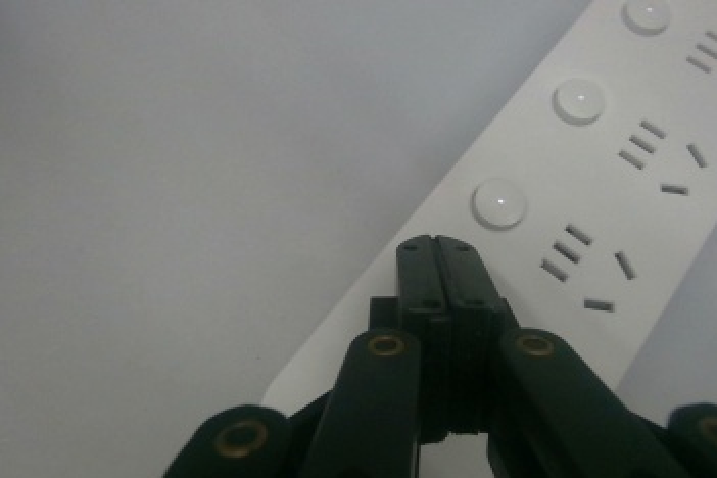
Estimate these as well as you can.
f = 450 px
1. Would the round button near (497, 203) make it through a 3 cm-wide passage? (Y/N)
Y
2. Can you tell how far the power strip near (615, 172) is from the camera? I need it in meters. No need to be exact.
The power strip near (615, 172) sits about 0.13 m away.
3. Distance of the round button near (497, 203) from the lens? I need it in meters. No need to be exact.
Approximately 0.13 m.
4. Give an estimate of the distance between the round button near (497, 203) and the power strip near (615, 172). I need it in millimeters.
Best guess: 38 mm.
